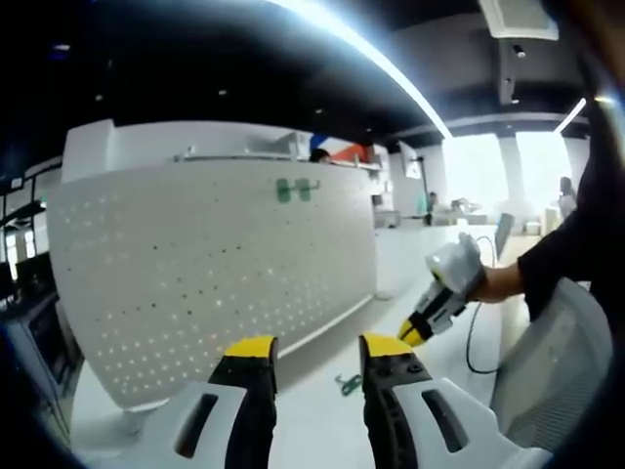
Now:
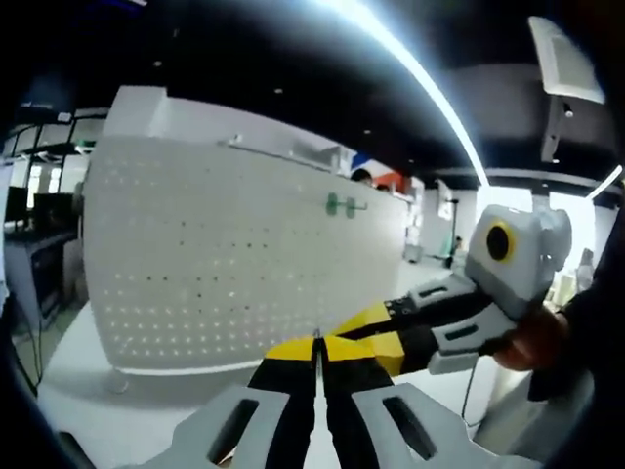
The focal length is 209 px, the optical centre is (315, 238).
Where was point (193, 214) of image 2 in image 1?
[162, 236]
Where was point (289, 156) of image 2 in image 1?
[246, 154]
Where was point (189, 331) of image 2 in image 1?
[189, 350]
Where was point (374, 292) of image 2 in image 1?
[355, 265]
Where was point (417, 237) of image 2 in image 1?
[391, 202]
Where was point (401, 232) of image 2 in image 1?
[367, 202]
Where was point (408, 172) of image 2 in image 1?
[369, 141]
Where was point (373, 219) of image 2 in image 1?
[335, 196]
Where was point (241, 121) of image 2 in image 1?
[193, 132]
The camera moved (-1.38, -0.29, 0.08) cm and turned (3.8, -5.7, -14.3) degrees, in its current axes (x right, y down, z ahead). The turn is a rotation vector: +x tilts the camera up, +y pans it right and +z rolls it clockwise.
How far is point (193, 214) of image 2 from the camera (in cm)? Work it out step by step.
In image 1: (162, 236)
Lens distortion: too large to triangulate
Depth ≈ 24.8 cm
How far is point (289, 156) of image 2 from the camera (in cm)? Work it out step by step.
In image 1: (246, 154)
Lens distortion: too large to triangulate
Depth ≈ 241.9 cm
